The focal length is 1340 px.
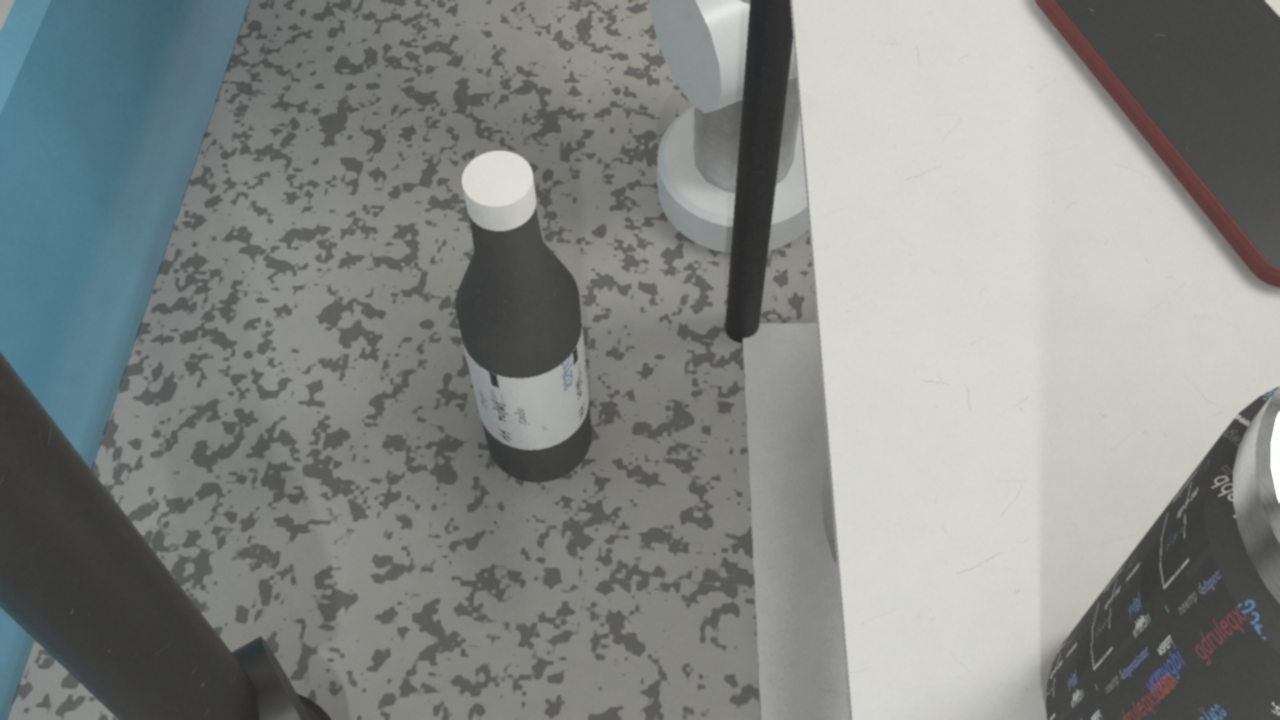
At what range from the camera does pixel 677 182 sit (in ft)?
2.669

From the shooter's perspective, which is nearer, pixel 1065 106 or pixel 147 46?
pixel 1065 106

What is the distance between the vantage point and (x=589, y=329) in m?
0.801

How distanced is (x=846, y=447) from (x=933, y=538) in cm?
3.7

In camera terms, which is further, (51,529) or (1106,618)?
(51,529)

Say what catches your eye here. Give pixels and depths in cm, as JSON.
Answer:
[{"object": "bottle", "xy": [521, 328], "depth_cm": 62.2}]

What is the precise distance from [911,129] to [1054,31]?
0.073 m

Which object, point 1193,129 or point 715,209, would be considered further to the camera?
point 715,209

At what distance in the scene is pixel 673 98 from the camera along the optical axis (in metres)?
0.895

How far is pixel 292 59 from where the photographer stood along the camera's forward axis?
0.918 meters

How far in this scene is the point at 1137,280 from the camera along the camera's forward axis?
1.422ft

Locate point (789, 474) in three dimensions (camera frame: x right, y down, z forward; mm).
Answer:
(83, 63, 744)

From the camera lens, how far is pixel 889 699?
0.364m

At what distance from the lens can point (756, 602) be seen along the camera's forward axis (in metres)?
0.705

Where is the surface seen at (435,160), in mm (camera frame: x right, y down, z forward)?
(-133, -129, 870)

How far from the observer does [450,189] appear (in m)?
0.857

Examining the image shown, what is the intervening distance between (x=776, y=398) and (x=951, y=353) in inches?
13.79

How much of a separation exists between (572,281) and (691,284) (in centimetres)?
18.5
